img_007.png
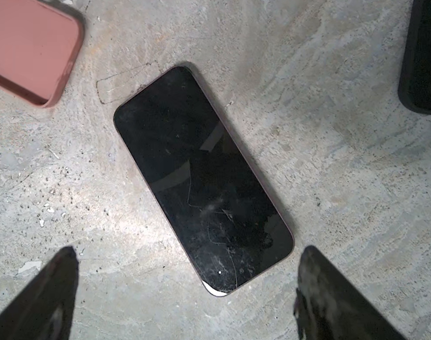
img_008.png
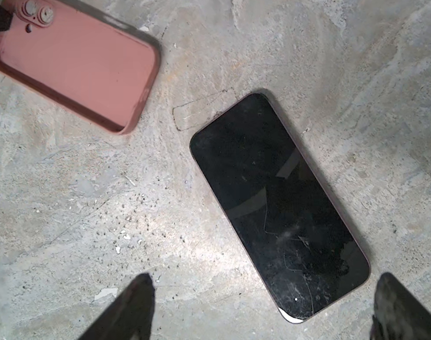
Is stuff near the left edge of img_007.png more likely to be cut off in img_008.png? no
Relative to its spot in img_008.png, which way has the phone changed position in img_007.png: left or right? left
